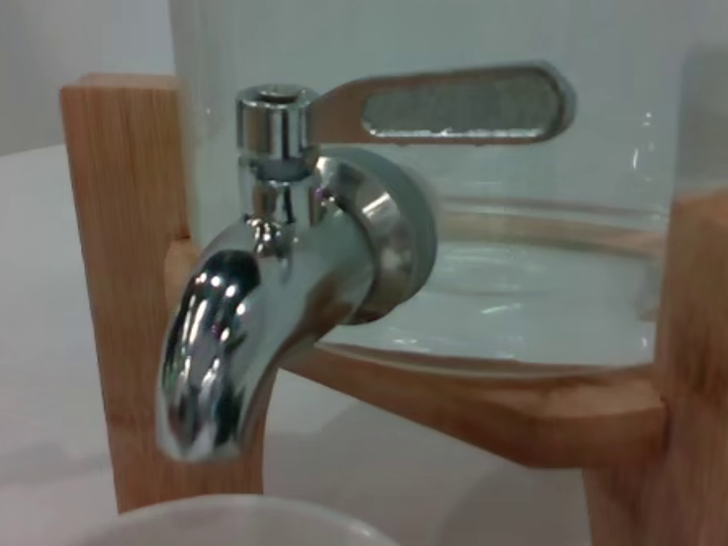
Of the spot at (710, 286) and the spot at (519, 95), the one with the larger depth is the spot at (710, 286).
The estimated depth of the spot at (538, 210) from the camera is 192 millimetres.
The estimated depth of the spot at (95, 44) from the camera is 682 millimetres.
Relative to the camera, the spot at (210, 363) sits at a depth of 158 millimetres.
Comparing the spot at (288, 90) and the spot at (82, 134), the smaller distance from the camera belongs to the spot at (288, 90).
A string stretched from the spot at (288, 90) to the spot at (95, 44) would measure 562 millimetres.
